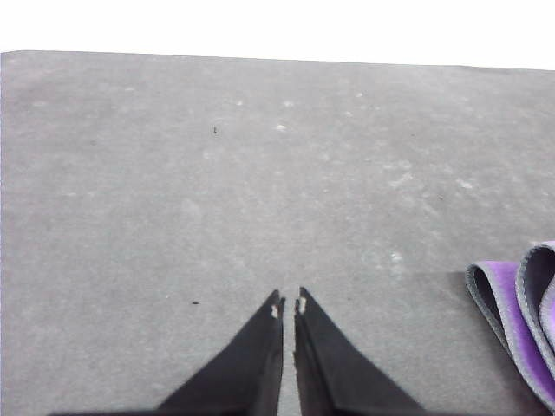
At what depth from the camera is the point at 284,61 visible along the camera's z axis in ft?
2.28

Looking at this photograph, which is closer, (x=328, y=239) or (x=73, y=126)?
(x=328, y=239)

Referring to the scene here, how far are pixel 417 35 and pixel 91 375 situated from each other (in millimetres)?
704

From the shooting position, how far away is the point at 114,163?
38.3 cm

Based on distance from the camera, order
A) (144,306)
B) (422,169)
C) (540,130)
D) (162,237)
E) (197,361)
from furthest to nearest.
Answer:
(540,130) > (422,169) > (162,237) > (144,306) > (197,361)

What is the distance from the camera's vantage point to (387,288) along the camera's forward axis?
0.28 metres

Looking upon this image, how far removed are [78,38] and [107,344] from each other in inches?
23.33

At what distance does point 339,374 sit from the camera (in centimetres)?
7.9

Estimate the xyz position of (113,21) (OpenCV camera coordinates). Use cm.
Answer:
(-27.9, -29.7, 63.0)

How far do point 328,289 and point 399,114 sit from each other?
13.61 inches

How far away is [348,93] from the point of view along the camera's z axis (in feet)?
1.94

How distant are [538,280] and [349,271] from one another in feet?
0.39

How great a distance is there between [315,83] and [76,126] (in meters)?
0.34

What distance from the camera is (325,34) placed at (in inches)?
26.60

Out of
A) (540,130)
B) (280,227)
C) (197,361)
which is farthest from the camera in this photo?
(540,130)

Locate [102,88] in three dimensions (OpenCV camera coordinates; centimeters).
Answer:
(-24.8, -15.9, 52.9)

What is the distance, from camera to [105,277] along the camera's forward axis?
0.27m

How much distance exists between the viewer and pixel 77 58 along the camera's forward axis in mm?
624

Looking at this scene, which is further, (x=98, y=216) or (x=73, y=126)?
(x=73, y=126)

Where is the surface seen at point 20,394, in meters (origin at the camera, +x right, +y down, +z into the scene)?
(-0.136, 0.095, 0.199)

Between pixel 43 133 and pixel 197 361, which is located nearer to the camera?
pixel 197 361

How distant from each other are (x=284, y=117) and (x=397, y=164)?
16.0cm

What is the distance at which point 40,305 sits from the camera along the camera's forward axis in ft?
0.80
